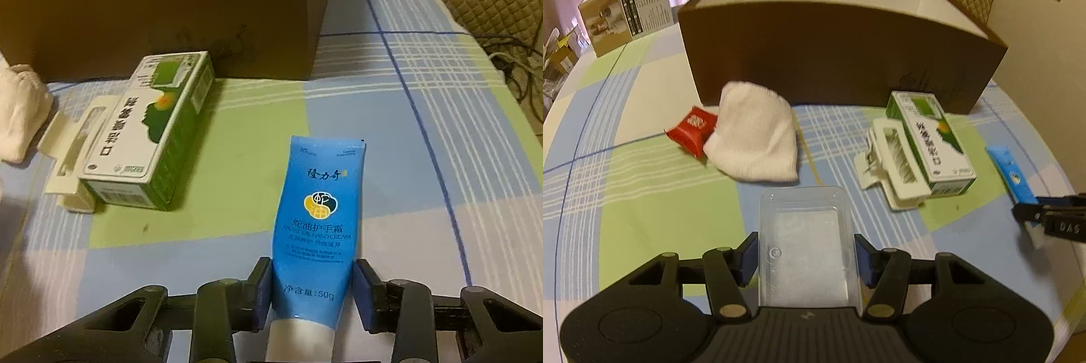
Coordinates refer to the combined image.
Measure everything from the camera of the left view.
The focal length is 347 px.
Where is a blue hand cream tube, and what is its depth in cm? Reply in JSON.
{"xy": [321, 212], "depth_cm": 15.3}
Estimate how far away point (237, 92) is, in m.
0.243
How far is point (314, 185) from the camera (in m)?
0.162
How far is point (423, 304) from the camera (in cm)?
8.2
